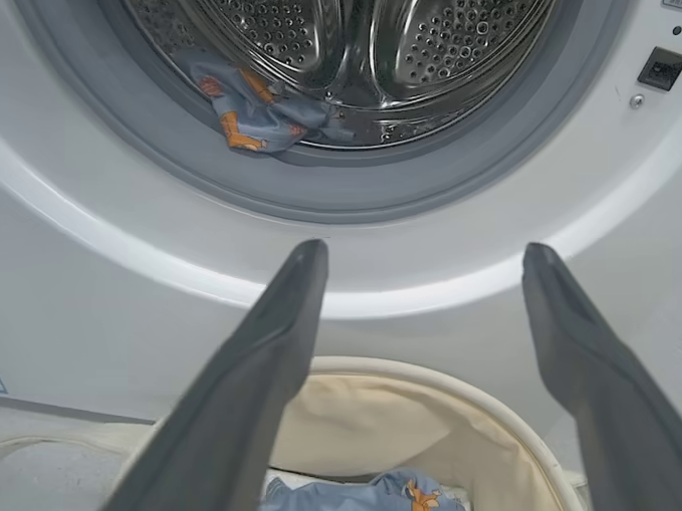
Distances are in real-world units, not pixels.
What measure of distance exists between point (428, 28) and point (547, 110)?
1.181ft

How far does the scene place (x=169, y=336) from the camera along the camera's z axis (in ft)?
1.472

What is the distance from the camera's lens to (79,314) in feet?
1.450

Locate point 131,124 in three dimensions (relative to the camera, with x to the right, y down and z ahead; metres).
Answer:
(-0.131, -0.083, 0.334)

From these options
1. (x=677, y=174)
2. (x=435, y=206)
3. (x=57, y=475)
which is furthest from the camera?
(x=57, y=475)

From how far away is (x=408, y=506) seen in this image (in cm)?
37.2

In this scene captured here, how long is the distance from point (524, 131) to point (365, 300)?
18.9 cm

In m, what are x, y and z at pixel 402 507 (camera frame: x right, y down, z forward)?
(0.045, 0.182, 0.372)

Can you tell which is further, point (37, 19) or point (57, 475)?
point (57, 475)

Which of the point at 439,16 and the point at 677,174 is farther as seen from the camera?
the point at 439,16

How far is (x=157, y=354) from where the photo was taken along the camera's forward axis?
1.541 ft

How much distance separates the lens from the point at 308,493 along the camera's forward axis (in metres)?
0.389

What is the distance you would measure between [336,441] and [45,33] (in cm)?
36.5

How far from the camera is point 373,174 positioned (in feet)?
1.202

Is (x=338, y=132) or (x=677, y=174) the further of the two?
(x=338, y=132)

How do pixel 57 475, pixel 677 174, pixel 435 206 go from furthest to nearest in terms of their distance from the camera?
pixel 57 475 → pixel 435 206 → pixel 677 174

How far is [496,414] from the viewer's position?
0.404 meters

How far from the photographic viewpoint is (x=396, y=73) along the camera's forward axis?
2.016 feet

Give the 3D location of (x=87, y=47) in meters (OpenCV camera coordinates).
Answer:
(-0.143, -0.119, 0.299)

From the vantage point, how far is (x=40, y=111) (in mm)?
329

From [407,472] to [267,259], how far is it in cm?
20.2

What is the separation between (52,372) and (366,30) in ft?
1.600

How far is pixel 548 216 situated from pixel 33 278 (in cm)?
38.5
